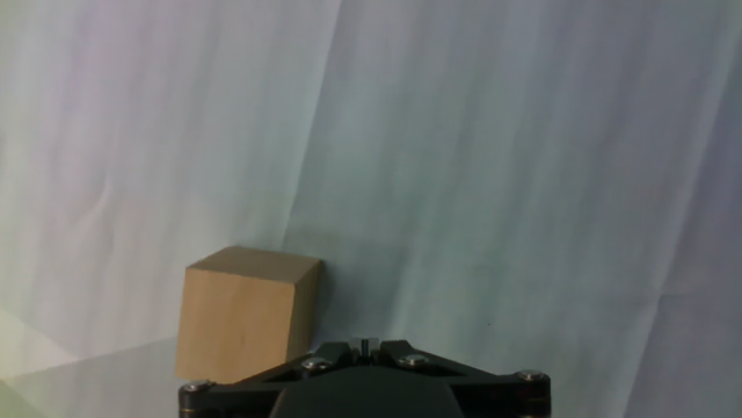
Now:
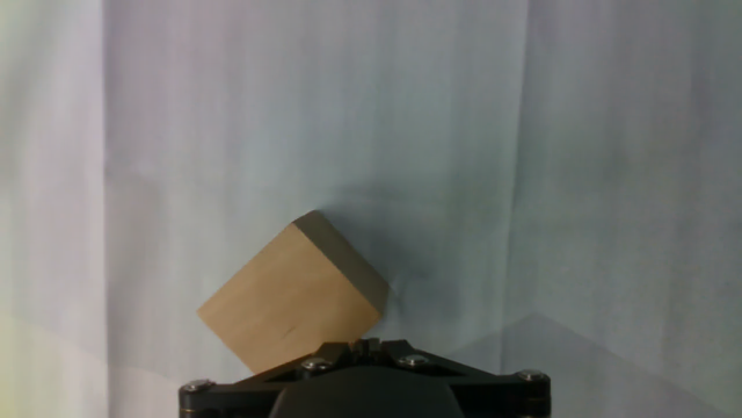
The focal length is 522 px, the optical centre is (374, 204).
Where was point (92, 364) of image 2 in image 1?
out of view
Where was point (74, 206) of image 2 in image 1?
out of view
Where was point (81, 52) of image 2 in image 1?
out of view
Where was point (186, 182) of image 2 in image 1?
out of view
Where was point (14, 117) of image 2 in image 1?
out of view
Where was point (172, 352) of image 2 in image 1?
out of view
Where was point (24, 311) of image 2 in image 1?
out of view
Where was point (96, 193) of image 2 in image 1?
out of view
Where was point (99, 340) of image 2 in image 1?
out of view
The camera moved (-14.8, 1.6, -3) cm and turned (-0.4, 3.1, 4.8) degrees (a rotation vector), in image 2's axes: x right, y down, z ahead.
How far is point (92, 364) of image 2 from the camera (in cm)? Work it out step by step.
In image 1: out of view, so can't triangulate
Depth: about 35.0 cm
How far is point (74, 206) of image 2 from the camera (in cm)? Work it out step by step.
In image 1: out of view, so can't triangulate
Depth: about 34.4 cm
